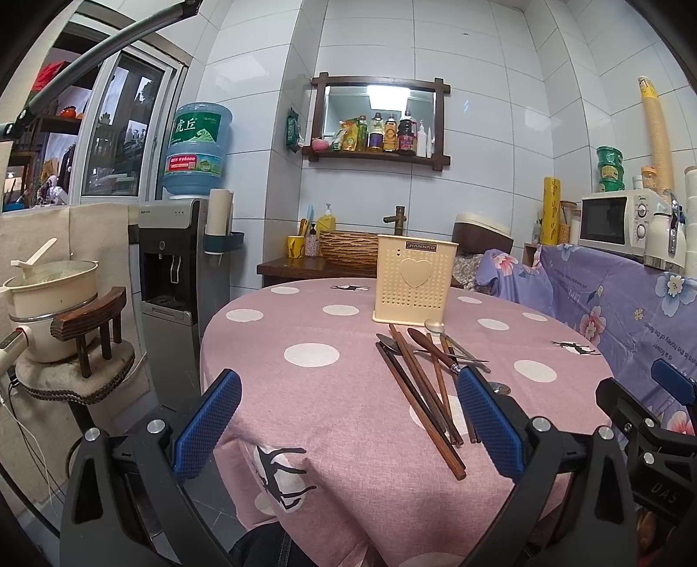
- Which of these two is further from the camera: pixel x=544, y=464, the cream perforated utensil holder at x=415, y=278?
- The cream perforated utensil holder at x=415, y=278.
- Pixel x=280, y=109 or the round pink polka-dot table at x=327, y=393: which one is nearer the camera?
- The round pink polka-dot table at x=327, y=393.
- distance camera pixel x=462, y=362
- Around 33.1 cm.
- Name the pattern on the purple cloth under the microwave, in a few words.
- large flowers
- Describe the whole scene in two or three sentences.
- A round table with a pink spotted cloth stands in a room with white tiled walls, holding a cream perforated container with chopsticks and spoons lying in front of it. A water dispenser with a blue bottle is on the left, and a microwave sits on a purple cloth on the right. A wood-framed mirror with a shelf of bottles hangs on the back wall, and black gripper jaws with blue pads show in the foreground.
- How far is pixel x=452, y=214 from where the picture was taken?
- Around 130.0 cm.
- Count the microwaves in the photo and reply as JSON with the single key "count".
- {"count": 1}
